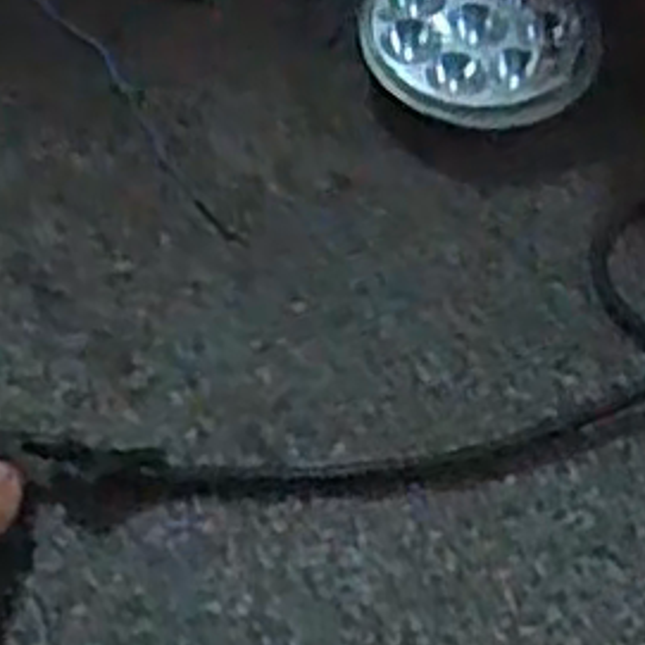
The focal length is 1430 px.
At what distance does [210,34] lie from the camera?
32.84 inches

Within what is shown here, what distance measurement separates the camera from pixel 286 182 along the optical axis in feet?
2.57

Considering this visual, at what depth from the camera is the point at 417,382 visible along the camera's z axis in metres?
0.72

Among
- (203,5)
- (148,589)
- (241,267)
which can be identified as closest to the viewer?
(148,589)

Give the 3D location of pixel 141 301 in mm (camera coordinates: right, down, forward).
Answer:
(-93, -12, 749)

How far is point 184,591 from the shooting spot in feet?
2.20

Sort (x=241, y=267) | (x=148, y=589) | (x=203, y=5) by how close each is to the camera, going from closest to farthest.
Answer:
(x=148, y=589) < (x=241, y=267) < (x=203, y=5)

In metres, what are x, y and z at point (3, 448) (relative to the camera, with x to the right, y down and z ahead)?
(-0.149, 0.058, 0.693)

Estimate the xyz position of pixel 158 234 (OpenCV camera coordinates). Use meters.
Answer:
(-0.087, -0.047, 0.768)

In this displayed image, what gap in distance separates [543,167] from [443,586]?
0.786ft

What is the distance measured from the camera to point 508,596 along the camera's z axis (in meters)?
0.66

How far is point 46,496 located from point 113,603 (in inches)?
2.44

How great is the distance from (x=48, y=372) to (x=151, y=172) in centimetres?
12.9

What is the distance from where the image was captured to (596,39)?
791 millimetres

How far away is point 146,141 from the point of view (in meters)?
0.80

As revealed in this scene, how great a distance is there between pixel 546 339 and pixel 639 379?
5.1 centimetres

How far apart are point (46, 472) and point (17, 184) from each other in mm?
171

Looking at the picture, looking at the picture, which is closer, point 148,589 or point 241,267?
point 148,589

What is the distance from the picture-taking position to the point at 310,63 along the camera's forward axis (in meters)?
0.81

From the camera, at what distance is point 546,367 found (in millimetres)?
722

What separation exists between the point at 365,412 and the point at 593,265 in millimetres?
146

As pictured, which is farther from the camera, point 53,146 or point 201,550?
point 53,146
